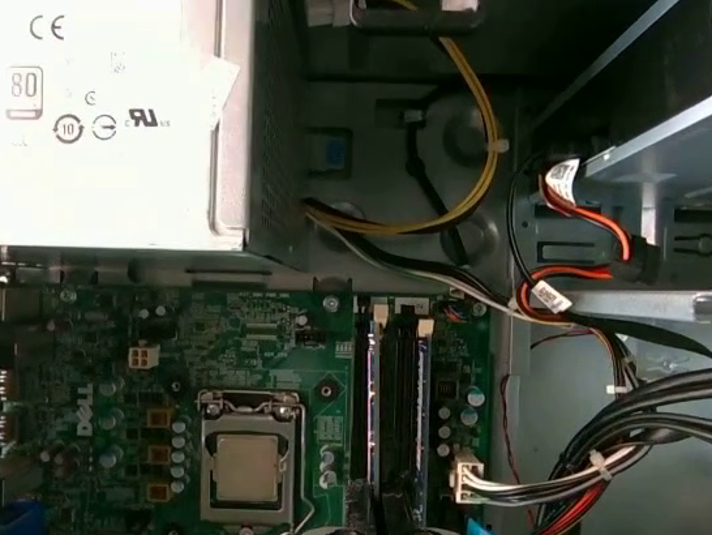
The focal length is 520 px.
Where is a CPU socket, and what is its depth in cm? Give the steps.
Location: (251, 448)
Endpoints: (247, 523), (252, 392)
Size in the image = √((252 - 247)² + (523 - 392)²) = 131 px
Physical size ≈ 6.4 cm
Depth = focal length · physical size / size in the image = 520 · 6.4 / 131 = 25.4 cm
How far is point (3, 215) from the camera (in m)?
0.115
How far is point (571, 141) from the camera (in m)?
0.192
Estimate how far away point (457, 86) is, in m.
0.261
